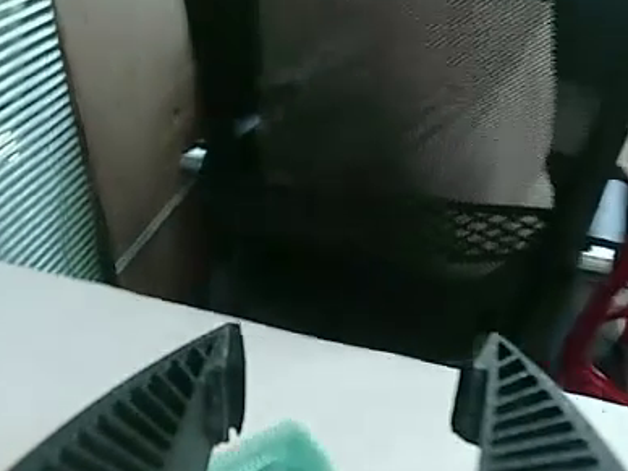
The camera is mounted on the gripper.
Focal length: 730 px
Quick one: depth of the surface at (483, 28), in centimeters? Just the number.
60.2
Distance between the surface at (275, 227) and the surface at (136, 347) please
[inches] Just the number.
12.6
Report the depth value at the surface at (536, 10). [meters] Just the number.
0.567
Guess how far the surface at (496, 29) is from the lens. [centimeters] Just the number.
59.8
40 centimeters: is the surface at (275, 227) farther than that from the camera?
yes
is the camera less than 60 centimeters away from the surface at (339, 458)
yes
